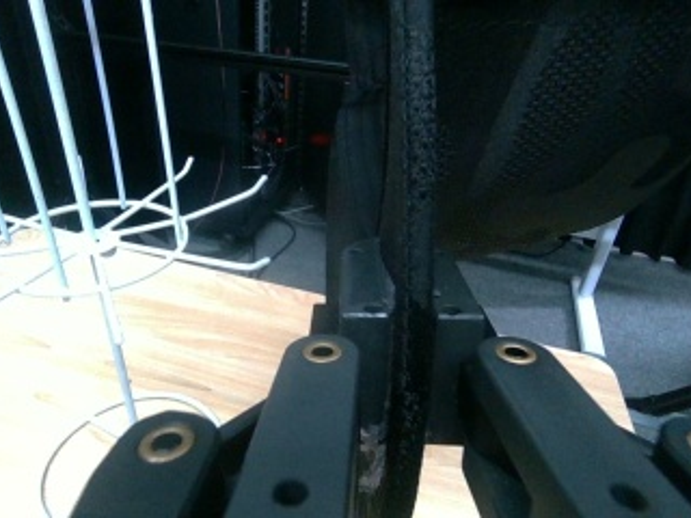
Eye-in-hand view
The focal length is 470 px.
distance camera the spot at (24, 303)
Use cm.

52.6 cm.

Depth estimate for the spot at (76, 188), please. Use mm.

245 mm.

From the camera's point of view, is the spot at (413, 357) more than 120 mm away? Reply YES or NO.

NO.

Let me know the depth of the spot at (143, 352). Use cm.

47.5 cm.

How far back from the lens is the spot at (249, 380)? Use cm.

45.4 cm.

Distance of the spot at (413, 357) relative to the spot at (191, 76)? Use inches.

67.3 in.

